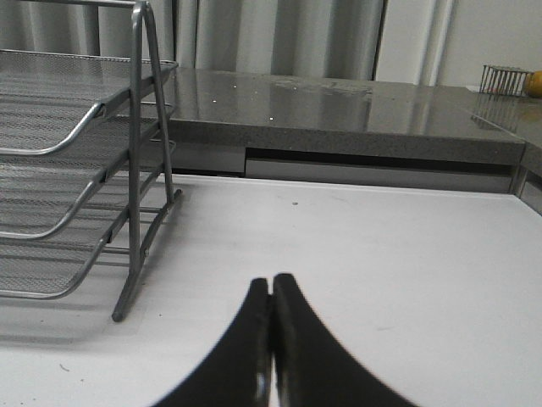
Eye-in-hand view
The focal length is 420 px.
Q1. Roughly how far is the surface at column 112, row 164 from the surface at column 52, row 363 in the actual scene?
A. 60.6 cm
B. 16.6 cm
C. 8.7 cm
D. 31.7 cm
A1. B. 16.6 cm

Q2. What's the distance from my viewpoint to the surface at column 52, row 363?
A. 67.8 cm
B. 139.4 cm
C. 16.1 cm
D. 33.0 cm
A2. D. 33.0 cm

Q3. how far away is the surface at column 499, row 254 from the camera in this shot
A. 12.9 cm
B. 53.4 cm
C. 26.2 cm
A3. B. 53.4 cm

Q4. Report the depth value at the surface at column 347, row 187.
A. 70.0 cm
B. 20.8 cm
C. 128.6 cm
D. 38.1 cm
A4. A. 70.0 cm

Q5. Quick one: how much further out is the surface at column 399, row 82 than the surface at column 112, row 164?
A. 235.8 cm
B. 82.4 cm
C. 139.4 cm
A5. B. 82.4 cm

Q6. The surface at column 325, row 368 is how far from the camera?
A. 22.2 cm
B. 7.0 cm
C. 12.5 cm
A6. B. 7.0 cm

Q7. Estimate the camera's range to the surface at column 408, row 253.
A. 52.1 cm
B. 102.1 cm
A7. A. 52.1 cm

